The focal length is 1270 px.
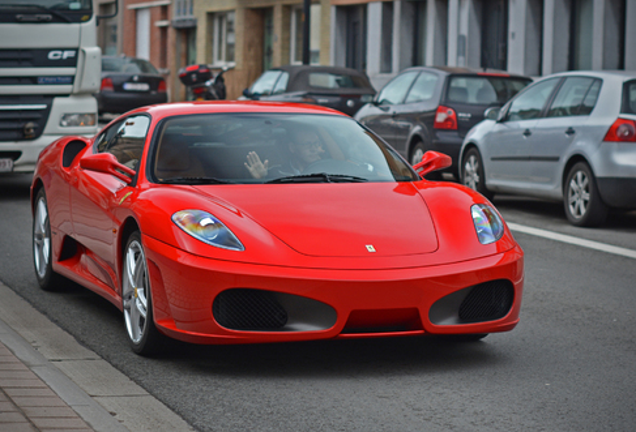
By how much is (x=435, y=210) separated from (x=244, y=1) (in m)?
36.3

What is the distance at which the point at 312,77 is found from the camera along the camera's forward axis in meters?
22.4

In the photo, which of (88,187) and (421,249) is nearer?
(421,249)

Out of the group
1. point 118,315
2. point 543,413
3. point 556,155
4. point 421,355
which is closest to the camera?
point 543,413

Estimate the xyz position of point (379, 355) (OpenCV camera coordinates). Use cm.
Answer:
(31, 71, 643)

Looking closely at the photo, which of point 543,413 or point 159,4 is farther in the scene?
point 159,4

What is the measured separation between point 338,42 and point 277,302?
103 ft

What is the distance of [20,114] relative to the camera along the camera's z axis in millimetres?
14175

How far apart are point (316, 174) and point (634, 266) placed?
403 cm

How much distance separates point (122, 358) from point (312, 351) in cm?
97

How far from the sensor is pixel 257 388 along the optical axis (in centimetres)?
570

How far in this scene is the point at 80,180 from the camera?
7.63 m

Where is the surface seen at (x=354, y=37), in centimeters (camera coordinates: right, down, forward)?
(105, -516, 3661)

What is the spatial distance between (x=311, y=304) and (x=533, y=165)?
327 inches

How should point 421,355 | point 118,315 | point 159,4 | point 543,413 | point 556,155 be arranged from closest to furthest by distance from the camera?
point 543,413, point 421,355, point 118,315, point 556,155, point 159,4

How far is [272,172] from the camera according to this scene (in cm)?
678

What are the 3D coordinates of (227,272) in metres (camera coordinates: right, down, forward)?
(-0.41, 0.26, 5.76)

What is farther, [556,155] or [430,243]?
[556,155]

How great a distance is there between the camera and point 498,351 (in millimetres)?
6603

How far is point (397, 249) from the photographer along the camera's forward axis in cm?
602

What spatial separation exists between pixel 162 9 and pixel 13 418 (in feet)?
148

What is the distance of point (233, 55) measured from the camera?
143ft

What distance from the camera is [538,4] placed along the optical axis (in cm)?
2845
